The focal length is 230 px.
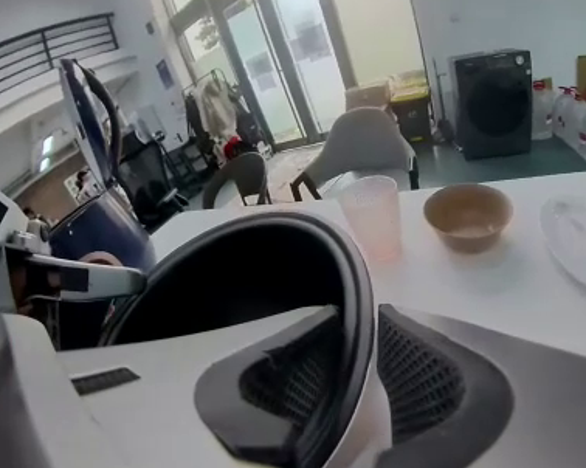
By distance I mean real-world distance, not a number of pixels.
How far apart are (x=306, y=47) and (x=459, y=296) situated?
3964mm

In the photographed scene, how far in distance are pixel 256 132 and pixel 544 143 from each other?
4247mm

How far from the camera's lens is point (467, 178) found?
1703 millimetres

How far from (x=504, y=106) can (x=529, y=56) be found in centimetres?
50.8

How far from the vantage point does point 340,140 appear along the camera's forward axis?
1150 mm

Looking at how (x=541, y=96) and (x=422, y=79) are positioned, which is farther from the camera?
(x=422, y=79)

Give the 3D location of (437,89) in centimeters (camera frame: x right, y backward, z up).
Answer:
(168.7, -212.9, 173.1)

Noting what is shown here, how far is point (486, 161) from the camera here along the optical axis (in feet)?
5.67

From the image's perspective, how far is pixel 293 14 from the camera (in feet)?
8.76

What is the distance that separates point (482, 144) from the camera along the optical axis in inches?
65.82

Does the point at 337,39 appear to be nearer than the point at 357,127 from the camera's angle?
No

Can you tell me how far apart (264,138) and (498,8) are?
13.945 feet

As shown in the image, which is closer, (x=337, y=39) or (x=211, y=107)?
(x=337, y=39)

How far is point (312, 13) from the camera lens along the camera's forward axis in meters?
2.55

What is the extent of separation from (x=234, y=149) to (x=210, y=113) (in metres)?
0.77

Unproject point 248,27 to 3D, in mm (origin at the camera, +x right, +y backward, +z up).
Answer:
(-929, -3075, 3303)

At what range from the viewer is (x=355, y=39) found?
2569mm

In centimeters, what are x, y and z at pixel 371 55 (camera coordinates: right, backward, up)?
(100.4, -262.7, 253.8)

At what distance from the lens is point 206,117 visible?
3.83m

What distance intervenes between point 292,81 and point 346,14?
137.7 cm

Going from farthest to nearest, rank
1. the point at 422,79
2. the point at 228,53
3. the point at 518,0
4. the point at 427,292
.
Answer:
the point at 228,53
the point at 422,79
the point at 518,0
the point at 427,292

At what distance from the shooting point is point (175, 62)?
12.668ft

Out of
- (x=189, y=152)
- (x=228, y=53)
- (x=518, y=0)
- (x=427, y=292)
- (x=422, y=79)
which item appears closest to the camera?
(x=427, y=292)
